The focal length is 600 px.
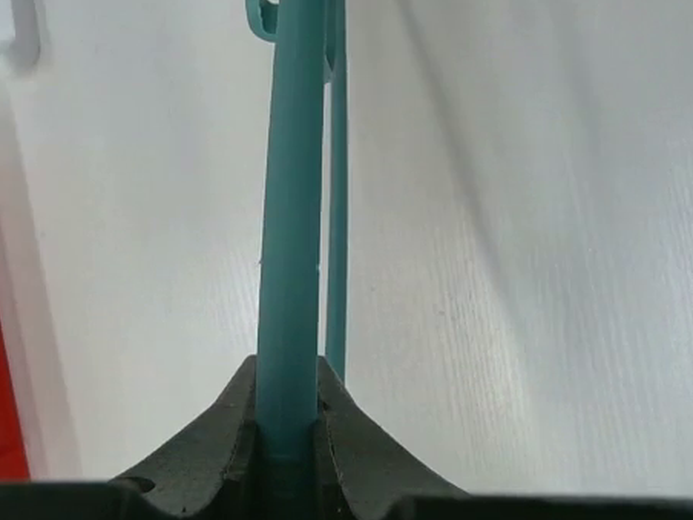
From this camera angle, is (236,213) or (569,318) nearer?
(569,318)

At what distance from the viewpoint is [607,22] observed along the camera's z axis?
0.270 metres

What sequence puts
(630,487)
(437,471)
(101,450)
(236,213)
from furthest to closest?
(101,450), (236,213), (437,471), (630,487)

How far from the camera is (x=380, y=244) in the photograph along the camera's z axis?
0.317m

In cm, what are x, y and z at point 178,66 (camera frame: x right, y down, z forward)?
(-10.0, -11.5, 35.6)

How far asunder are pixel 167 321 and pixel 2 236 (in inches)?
6.37

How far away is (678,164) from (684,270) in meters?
0.045

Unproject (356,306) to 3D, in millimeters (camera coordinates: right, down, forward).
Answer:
(5, 25, 325)

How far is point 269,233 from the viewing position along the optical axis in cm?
10.3

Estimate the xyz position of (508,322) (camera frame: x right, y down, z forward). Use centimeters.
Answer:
(7.8, 3.1, 29.6)

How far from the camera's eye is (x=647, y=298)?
0.272m

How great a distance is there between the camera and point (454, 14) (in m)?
0.294

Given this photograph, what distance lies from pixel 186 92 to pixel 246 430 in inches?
11.86

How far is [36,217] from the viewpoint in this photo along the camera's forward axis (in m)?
0.412

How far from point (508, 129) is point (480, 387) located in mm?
126

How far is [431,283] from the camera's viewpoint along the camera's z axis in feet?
1.012

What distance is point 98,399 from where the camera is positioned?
0.404 m

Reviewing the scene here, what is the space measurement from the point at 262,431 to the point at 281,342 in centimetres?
1.4

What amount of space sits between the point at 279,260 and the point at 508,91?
0.220 meters

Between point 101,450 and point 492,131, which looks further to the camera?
point 101,450

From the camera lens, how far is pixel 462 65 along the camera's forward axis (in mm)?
294

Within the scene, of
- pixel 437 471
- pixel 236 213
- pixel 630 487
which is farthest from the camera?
pixel 236 213

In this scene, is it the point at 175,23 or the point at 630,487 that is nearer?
the point at 630,487
